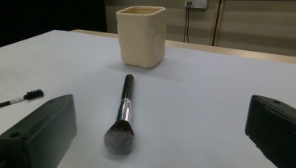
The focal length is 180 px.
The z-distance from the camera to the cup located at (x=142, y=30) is 31.9 centimeters.
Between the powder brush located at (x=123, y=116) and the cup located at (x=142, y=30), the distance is 17.0 centimeters.
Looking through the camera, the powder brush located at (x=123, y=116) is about 22.4 centimeters away.
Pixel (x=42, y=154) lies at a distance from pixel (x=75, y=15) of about 139.5 centimeters.
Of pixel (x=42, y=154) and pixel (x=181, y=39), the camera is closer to pixel (x=42, y=154).
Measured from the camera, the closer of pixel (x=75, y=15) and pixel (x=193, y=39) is pixel (x=75, y=15).
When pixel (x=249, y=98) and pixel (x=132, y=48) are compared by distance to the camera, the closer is pixel (x=249, y=98).
